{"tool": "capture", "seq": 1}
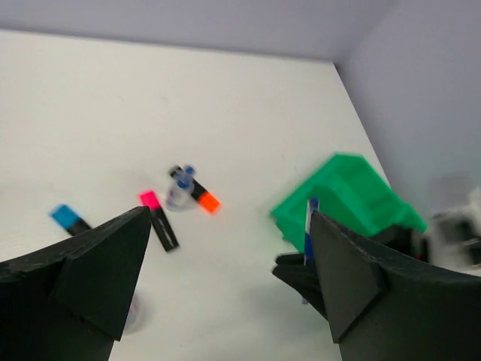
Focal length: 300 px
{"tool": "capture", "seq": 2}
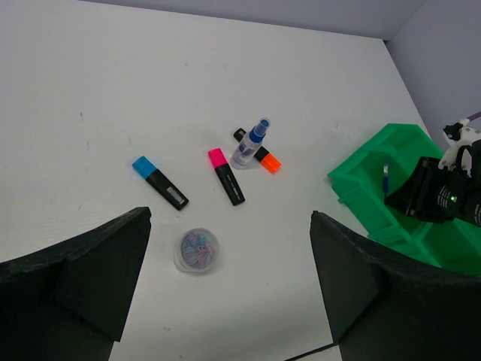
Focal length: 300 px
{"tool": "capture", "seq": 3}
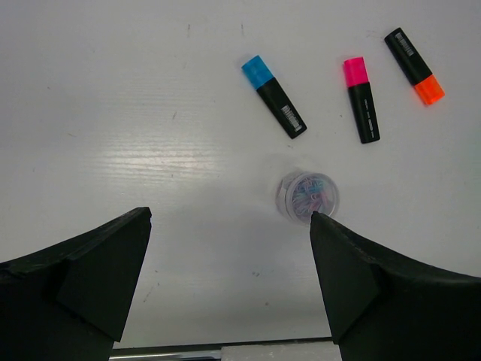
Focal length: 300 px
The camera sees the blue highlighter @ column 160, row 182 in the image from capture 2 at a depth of 46 cm.
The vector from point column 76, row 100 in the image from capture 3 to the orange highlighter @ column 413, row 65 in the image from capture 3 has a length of 41 cm.
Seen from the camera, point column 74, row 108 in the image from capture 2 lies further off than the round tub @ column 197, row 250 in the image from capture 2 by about 7 cm.
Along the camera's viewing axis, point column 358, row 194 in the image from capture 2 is 53 cm out.
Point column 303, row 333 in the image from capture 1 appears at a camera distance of 50 cm.
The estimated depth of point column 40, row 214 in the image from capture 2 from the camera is 41 cm.
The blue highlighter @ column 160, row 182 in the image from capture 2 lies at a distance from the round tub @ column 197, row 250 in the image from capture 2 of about 12 cm.
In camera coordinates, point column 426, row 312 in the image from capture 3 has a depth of 6 cm.
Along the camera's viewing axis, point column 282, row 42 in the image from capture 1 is 75 cm out.
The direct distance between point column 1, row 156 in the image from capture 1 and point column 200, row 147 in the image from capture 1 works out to 32 cm.
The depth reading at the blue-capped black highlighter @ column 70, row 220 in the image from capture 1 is 43 cm.
